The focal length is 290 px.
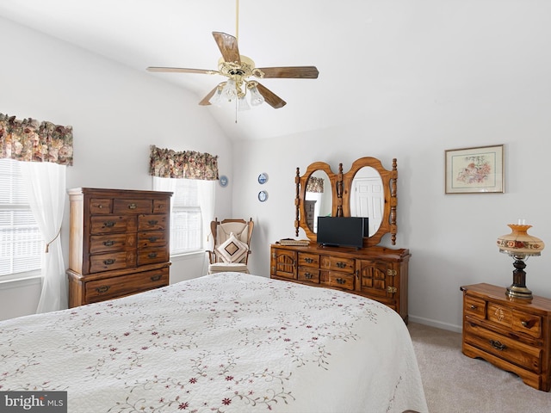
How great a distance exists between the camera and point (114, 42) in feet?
10.3

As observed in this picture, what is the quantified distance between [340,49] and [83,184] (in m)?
3.19

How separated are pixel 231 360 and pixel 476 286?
8.86ft

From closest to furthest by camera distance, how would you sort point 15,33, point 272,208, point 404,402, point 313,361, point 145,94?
point 313,361
point 404,402
point 15,33
point 145,94
point 272,208

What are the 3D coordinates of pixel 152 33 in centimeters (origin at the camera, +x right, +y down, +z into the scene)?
(-126, -178, 296)

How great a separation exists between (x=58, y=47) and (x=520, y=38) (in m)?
4.47

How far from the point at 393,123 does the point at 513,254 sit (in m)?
1.94

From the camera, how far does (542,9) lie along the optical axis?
2.24 m

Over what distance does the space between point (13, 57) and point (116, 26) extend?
1.02 m

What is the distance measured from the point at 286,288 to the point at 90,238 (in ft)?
6.94

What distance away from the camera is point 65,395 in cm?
91

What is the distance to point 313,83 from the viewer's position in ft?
11.7

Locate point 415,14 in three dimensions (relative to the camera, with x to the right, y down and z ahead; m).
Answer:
(1.18, -1.63, 2.45)

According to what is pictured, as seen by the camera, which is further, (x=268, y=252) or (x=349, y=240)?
(x=268, y=252)

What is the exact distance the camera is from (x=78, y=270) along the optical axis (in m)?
2.94

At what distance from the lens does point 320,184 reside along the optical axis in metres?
4.15

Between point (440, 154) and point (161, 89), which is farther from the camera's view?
point (161, 89)

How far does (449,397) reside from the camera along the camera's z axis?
6.93 feet

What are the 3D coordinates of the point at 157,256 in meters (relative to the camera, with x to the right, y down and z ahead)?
(-1.41, 0.60, 3.46)

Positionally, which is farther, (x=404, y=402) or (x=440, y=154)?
(x=440, y=154)

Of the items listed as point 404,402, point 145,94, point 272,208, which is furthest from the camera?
point 272,208

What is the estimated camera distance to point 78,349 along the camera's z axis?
1204mm

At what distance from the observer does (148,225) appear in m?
3.36
